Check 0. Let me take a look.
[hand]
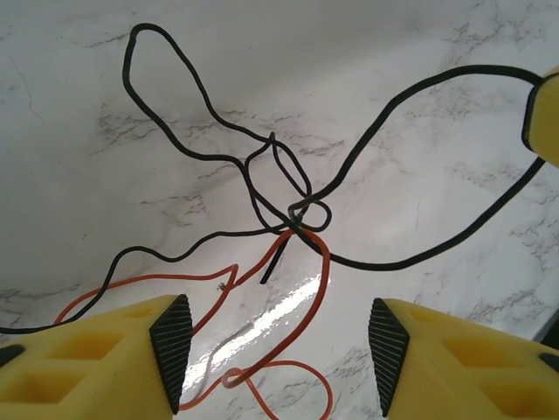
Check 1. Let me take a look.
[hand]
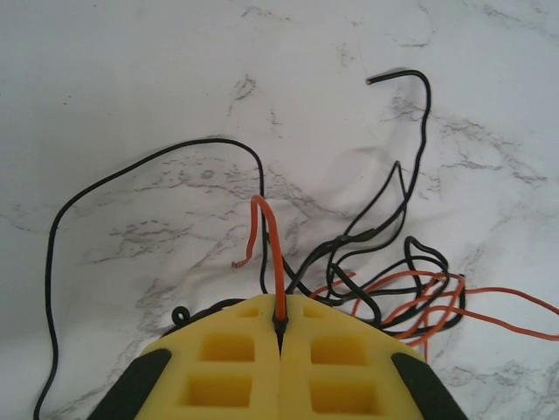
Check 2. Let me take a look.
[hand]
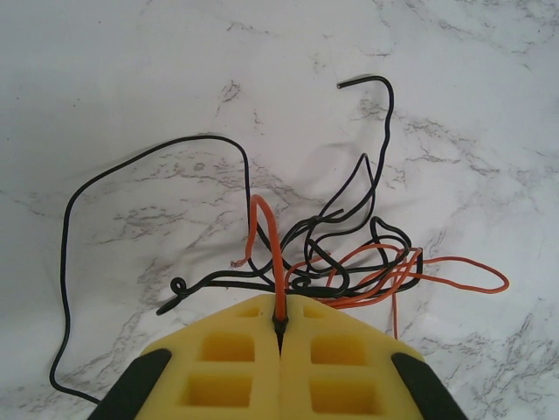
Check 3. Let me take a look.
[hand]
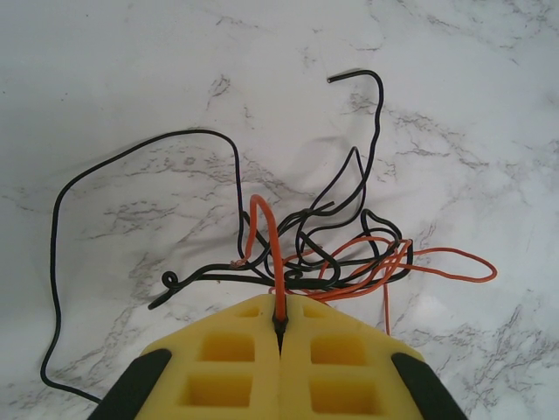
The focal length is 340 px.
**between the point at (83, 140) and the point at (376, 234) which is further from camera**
Between the point at (376, 234) and the point at (83, 140), the one that lies farther from the camera is the point at (376, 234).

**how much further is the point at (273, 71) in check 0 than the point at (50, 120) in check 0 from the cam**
The additional distance from the camera to the point at (273, 71) in check 0, beyond the point at (50, 120) in check 0, is 4.2 cm.

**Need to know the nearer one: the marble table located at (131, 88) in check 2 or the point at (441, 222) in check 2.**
Comparing the marble table located at (131, 88) in check 2 and the point at (441, 222) in check 2, the smaller distance from the camera belongs to the marble table located at (131, 88) in check 2.

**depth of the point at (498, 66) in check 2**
The point at (498, 66) in check 2 has a depth from the camera of 25.7 cm.

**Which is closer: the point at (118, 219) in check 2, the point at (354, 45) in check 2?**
Of the point at (354, 45) in check 2 and the point at (118, 219) in check 2, the one nearer the lens is the point at (118, 219) in check 2.

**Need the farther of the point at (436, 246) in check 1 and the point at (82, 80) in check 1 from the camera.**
Of the point at (436, 246) in check 1 and the point at (82, 80) in check 1, the one farther from the camera is the point at (436, 246) in check 1.

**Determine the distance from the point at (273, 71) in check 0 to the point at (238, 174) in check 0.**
The distance from the point at (273, 71) in check 0 to the point at (238, 174) in check 0 is 5.8 cm.

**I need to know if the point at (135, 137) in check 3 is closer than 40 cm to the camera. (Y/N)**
Y

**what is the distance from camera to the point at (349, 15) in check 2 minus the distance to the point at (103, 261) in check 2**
Subtracting the depth of the point at (103, 261) in check 2 from that of the point at (349, 15) in check 2 gives 5.7 cm.

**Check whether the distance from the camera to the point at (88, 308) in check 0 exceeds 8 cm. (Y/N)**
Y

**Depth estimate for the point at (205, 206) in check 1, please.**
The distance between the lens and the point at (205, 206) in check 1 is 15.1 cm.

